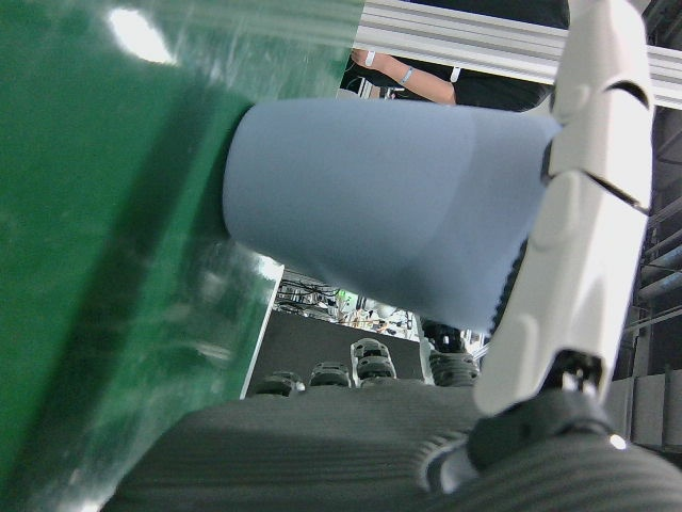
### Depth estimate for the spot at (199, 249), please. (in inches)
5 in

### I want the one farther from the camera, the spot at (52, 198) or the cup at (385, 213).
the cup at (385, 213)

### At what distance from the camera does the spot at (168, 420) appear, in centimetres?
14 cm

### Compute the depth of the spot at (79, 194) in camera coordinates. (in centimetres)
7 cm

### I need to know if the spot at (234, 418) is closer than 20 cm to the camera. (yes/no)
yes

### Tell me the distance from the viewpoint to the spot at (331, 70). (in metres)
0.28 m

